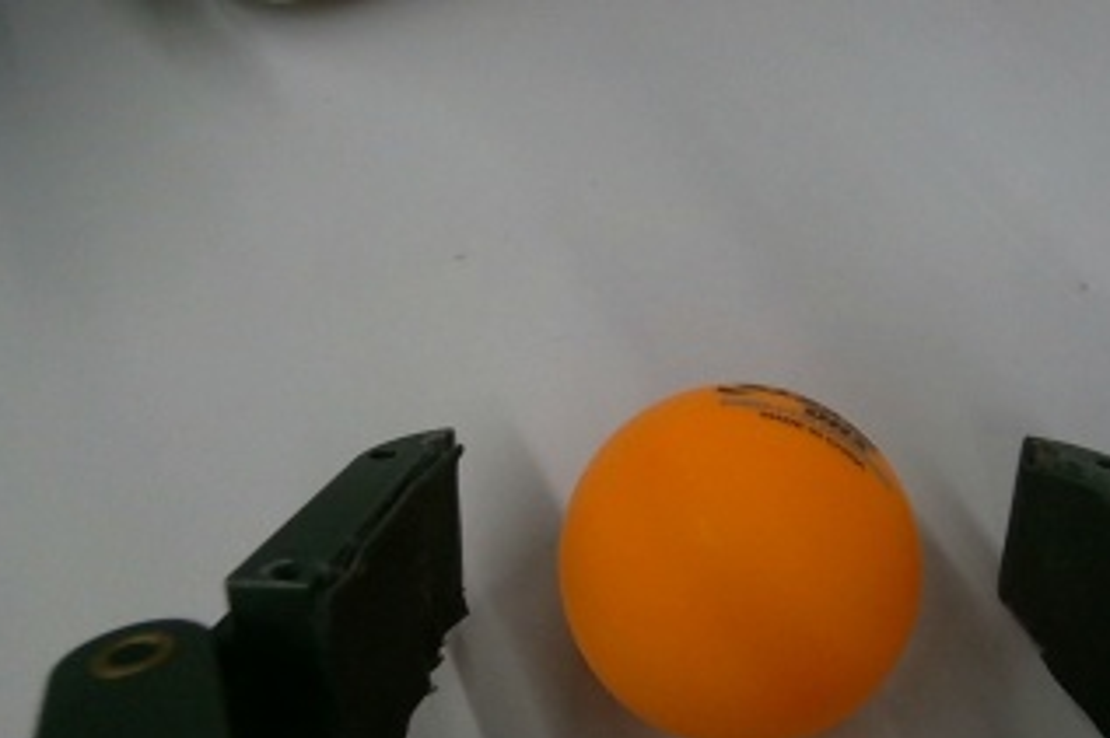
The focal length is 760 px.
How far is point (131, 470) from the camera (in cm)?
11.9
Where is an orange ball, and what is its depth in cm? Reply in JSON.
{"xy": [737, 540], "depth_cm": 7.2}
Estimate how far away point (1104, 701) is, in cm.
7.2
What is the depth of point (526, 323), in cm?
12.7
